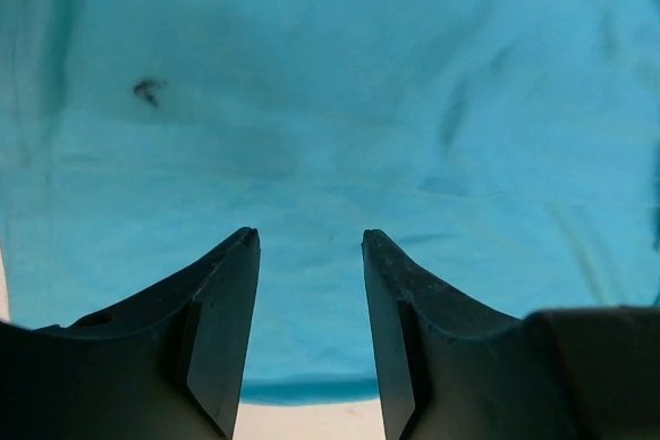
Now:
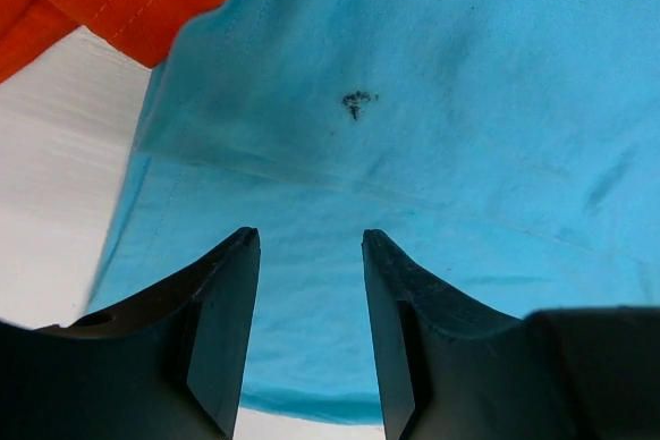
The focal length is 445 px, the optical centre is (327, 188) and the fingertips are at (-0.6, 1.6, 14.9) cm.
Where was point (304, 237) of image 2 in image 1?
[172, 224]
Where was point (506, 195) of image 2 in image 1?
[348, 154]
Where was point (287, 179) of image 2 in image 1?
[129, 172]
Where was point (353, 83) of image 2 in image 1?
[136, 74]
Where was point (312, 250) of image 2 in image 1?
[186, 235]
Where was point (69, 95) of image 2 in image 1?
out of view
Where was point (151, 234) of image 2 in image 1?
[31, 239]
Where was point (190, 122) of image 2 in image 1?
[7, 133]
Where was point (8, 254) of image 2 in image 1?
out of view
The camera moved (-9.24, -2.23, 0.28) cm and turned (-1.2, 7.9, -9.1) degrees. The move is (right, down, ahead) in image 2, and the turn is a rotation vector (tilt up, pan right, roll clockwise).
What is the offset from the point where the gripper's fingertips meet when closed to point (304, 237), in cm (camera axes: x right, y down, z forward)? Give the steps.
In image 1: (172, 224)
Lens distortion: small
Without the rotation = (172, 224) rotated by (1.2, -7.9, 9.1) degrees = (96, 185)
Disparity in x = 96 - 304 = -208 px
Pixels from centre = 96 - 327 = -231 px
Depth = (focal length * move right - pixels from centre * move ahead) / disparity = (445 * (-9.24) - (-231) * 0.28) / (-208) = (-4111.8 - (-64.68)) / (-208) = -4047.12 / (-208) = 19.5 cm
Right of the camera = (x - centre x) * depth / focal length = (304 - 327) * 19.5 / 445 = -1.0 cm
Down from the camera = (y - centre y) * depth / focal length = (237 - 188) * 19.5 / 445 = 2.1 cm
Offset = (right, down, depth) - fingertips = (-1.0, 2.1, 19.5) - (-0.6, 1.6, 14.9) = (-0.4, 0.5, 4.6) cm
Between the fingers? no
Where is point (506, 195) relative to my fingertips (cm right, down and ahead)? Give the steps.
In image 1: (348, 154)
Lens distortion: small
Without the rotation = (348, 154) rotated by (1.2, -7.9, 9.1) degrees = (293, 143)
Disparity in x = 293 - 506 = -213 px
Pixels from centre = 293 - 327 = -34 px
Depth = (focal length * move right - pixels from centre * move ahead) / disparity = (445 * (-9.24) - (-34) * 0.28) / (-213) = (-4111.8 - (-9.52)) / (-213) = -4102.28 / (-213) = 19.3 cm
Right of the camera = (x - centre x) * depth / focal length = (506 - 327) * 19.3 / 445 = 7.8 cm
Down from the camera = (y - centre y) * depth / focal length = (195 - 188) * 19.3 / 445 = 0.3 cm
Offset = (right, down, depth) - fingertips = (7.8, 0.3, 19.3) - (-0.6, 1.6, 14.9) = (8.4, -1.3, 4.4) cm
Between the fingers? no
